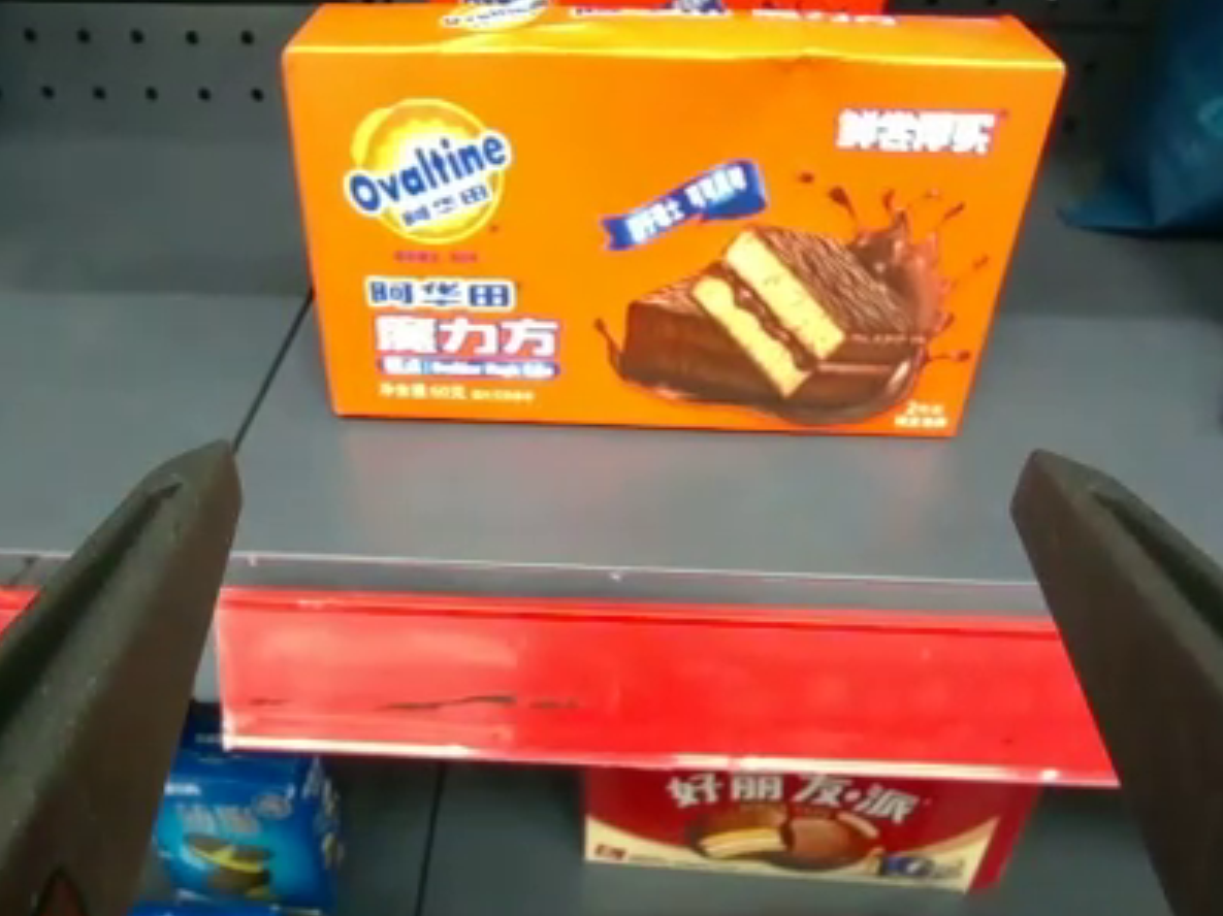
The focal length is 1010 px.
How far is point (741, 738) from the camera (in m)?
0.285
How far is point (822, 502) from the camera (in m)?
0.305
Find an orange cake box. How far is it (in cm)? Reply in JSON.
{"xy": [667, 218], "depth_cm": 29.7}
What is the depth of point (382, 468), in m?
0.313
